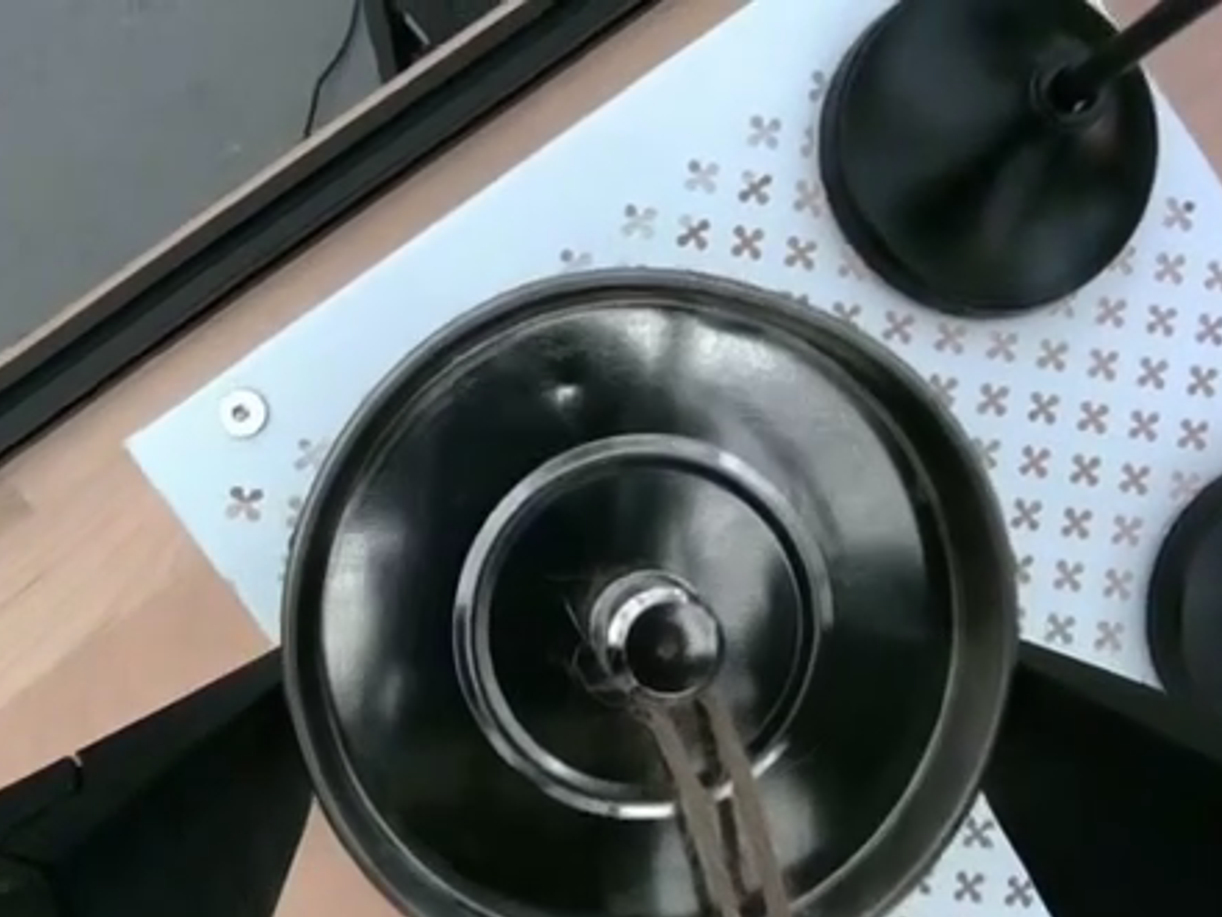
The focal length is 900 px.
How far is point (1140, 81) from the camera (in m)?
0.172
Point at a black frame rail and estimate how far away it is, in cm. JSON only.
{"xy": [506, 56], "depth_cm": 30.4}
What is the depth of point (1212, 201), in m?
0.186
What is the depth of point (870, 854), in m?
0.092
